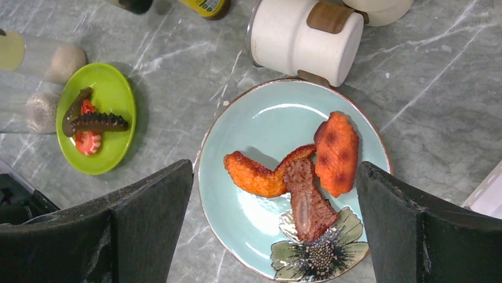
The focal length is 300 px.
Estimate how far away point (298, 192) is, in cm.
28.2
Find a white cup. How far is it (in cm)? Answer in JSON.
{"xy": [310, 52], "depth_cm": 24.2}
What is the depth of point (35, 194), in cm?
45.8
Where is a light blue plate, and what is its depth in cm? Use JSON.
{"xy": [268, 123], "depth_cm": 31.1}
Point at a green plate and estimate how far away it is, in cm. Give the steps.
Position in the image: (98, 76)
Edge pixels: (96, 63), (96, 174)
Apparent size = 174 - 63 = 111 px
Real size: about 15.1 cm
Depth = focal length * real size / apparent size = 300 * 15.1 / 111 = 40.8 cm
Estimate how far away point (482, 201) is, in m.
0.178
